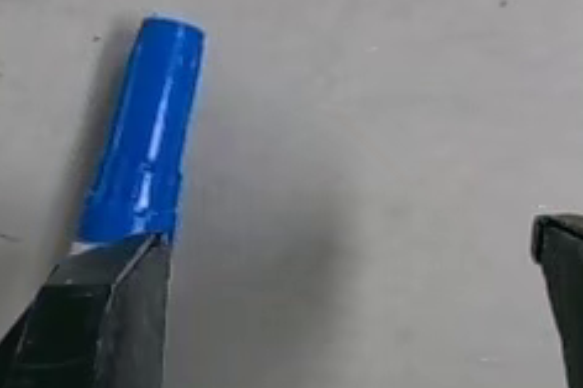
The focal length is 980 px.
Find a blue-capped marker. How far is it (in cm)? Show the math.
Location: (144, 132)
Edges: (107, 126), (187, 142)
Span in pixels = sqrt((187 - 107)^2 + (142 - 126)^2) = 82 px
Actual span ≈ 1.1 cm
Distance from the camera = focal length * actual span / span in pixels = 980 * 1.1 / 82 = 13.1 cm
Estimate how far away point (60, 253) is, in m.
0.14
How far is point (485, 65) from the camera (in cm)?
14.1
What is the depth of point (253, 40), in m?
0.14
